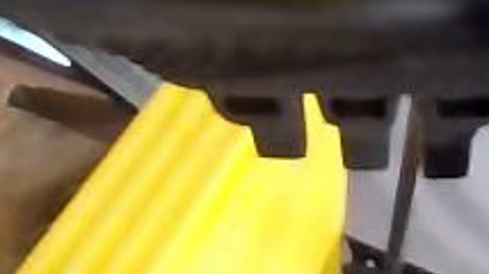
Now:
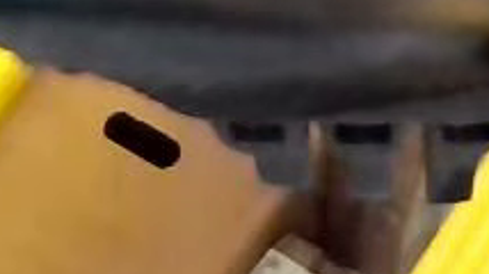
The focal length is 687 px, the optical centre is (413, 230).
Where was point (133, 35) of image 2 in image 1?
on the gripper
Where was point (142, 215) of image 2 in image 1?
out of view
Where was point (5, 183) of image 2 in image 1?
out of view
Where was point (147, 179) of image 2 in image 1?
out of view
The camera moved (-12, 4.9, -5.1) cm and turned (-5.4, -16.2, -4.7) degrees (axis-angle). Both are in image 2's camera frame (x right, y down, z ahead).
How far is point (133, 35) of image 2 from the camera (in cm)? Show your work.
Match in image 1: it moves with the camera, so can't triangulate
Depth by eye ≈ 5.7 cm
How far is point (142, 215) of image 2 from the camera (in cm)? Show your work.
Match in image 1: out of view, so can't triangulate
Depth by eye ≈ 54.4 cm
